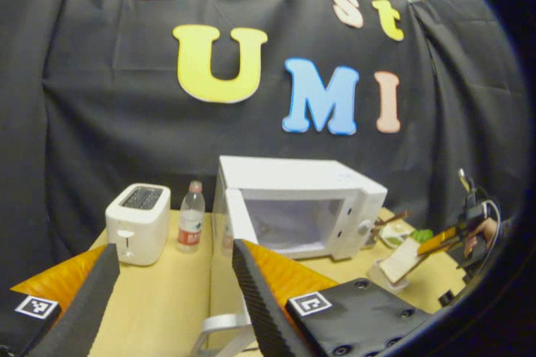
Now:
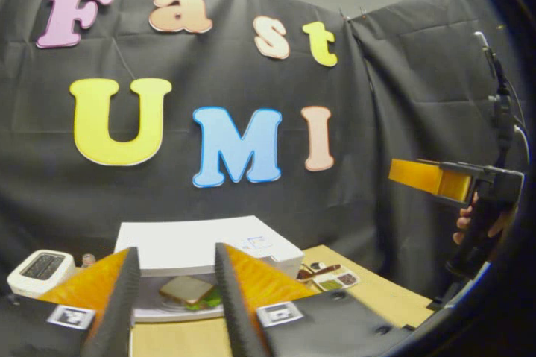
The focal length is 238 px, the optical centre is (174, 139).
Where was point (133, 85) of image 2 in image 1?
[233, 33]
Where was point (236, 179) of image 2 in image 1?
[319, 127]
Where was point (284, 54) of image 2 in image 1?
[359, 23]
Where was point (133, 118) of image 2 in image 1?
[233, 61]
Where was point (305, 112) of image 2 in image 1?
[378, 76]
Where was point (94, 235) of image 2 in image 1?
[185, 172]
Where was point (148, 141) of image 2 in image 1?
[247, 82]
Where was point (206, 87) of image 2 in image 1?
[294, 43]
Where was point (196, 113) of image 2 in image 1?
[288, 62]
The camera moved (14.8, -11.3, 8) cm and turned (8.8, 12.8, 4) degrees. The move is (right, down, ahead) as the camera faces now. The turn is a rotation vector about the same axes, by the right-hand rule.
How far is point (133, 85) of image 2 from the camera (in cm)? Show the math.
Same point in image 1: (233, 33)
Lens distortion: too large to triangulate
Estimated depth ~ 80.9 cm
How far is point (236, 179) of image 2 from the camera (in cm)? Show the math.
Same point in image 1: (319, 127)
Lens distortion: too large to triangulate
Estimated depth ~ 84.0 cm
